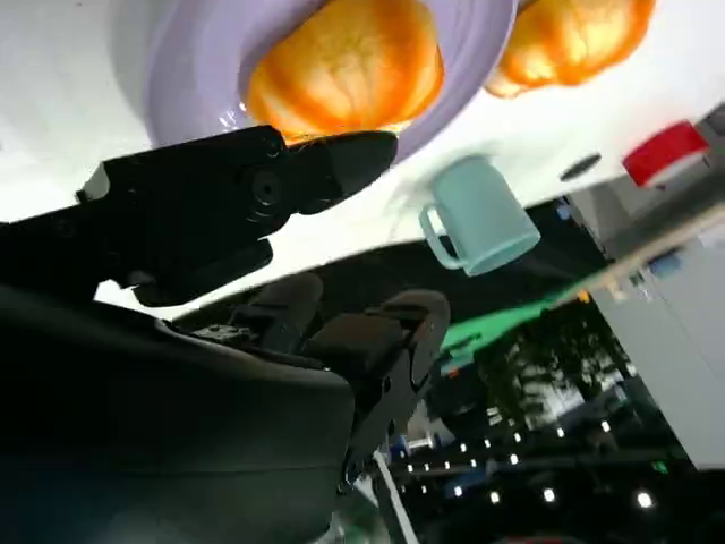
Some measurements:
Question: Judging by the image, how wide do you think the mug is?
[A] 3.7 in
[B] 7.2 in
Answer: A

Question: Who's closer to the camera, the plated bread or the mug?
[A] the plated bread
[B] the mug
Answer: A

